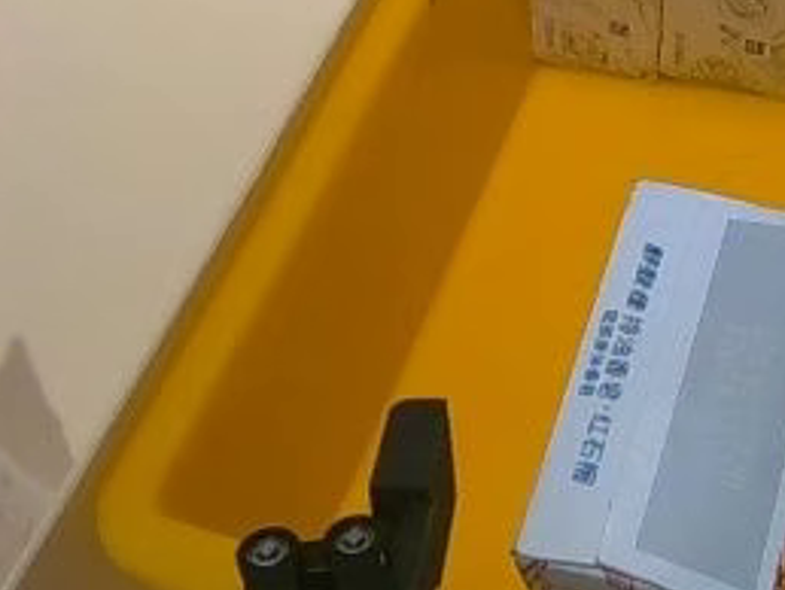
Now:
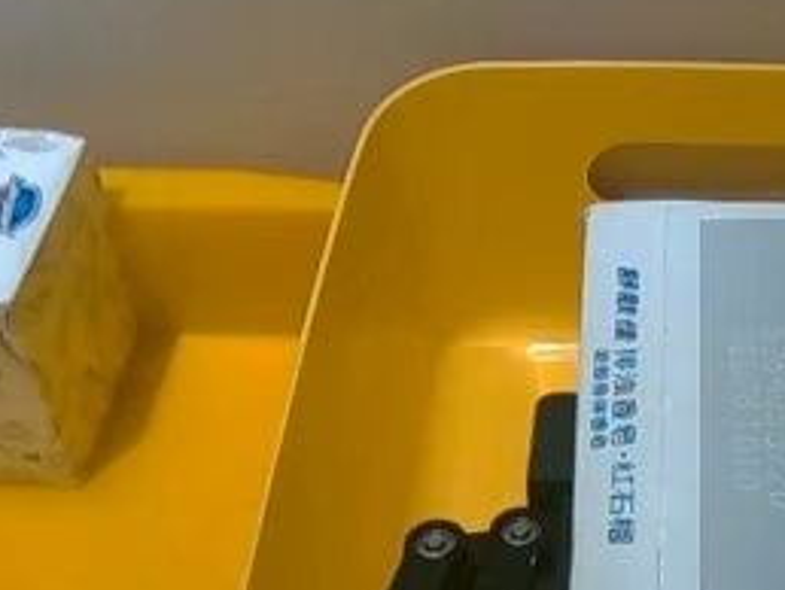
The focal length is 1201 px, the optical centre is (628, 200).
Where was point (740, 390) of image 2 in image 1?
moved
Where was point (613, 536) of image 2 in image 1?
moved
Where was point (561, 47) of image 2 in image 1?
out of view
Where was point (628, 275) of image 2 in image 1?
moved
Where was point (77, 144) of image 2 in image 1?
out of view
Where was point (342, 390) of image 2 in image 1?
out of view
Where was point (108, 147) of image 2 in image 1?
out of view
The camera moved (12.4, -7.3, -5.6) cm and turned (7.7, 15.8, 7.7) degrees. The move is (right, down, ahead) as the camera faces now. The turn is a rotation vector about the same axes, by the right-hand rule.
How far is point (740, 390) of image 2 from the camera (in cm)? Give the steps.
In image 1: it moved, so can't triangulate
Depth by eye ~ 15.4 cm
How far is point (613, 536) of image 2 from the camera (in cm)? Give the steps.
In image 1: it moved, so can't triangulate
Depth by eye ~ 14.7 cm
